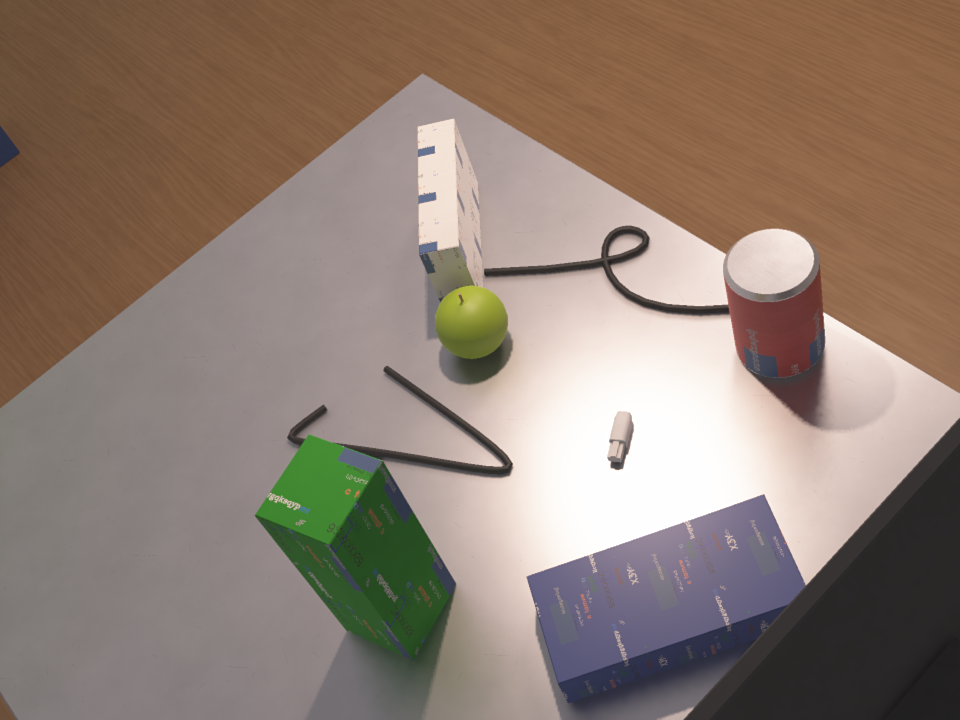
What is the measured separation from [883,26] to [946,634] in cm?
179.6

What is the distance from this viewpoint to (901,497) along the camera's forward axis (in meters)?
0.466

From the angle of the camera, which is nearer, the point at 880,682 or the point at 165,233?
the point at 880,682

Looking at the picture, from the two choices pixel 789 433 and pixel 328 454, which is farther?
pixel 789 433

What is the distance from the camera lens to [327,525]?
850mm

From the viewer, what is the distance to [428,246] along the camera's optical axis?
3.678 feet

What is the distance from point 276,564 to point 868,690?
622 mm

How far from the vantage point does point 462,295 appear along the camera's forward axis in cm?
111.7

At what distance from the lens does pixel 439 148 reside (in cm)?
119.4

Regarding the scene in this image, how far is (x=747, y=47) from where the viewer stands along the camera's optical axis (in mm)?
2239

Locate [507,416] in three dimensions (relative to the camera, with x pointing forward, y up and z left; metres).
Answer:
(1.102, -0.049, -0.024)

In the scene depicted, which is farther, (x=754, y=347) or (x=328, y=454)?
(x=754, y=347)

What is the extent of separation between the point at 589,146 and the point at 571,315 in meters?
1.099

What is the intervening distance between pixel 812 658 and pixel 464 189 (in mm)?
782

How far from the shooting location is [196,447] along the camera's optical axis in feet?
3.845

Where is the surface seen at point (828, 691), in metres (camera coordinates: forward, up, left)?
(0.513, -0.134, -0.141)

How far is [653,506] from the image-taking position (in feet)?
3.320

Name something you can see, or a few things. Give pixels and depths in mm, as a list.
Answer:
- can (775, 302): 970 mm
